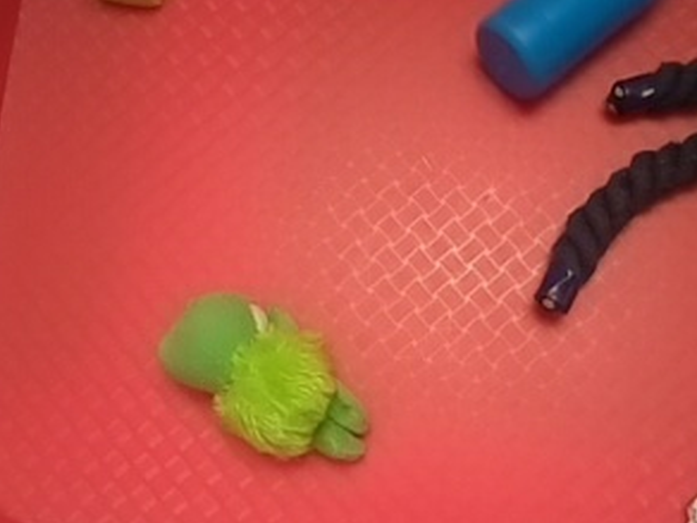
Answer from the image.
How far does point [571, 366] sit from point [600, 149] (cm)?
around 8.2 cm
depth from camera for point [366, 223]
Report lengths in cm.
around 29.8 cm
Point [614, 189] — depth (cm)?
around 27.8 cm
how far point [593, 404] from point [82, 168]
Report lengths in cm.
around 21.1 cm
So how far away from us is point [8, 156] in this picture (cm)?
around 31.3 cm
